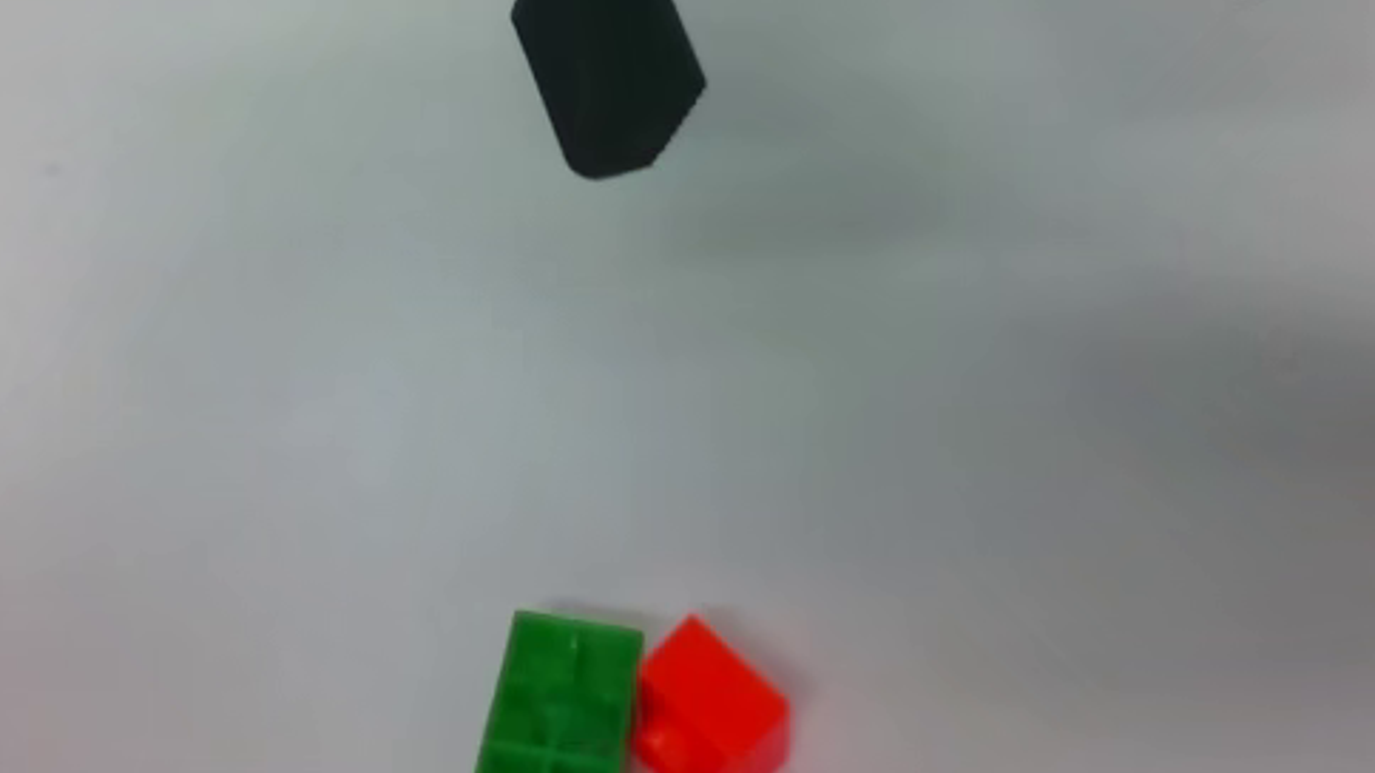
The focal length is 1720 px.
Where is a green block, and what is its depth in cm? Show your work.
Location: (552, 728)
Opposite edges: (490, 717), (627, 742)
Apparent size = √((627 − 490)² + (742 − 717)²) = 139 px
Real size ≈ 1.6 cm
Distance from the camera = focal length × real size / apparent size = 1720 × 1.6 / 139 = 19.8 cm
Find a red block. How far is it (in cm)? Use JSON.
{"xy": [708, 711], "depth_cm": 19.9}
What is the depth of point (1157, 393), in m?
0.236
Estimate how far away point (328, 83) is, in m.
0.283
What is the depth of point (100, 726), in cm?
21.5
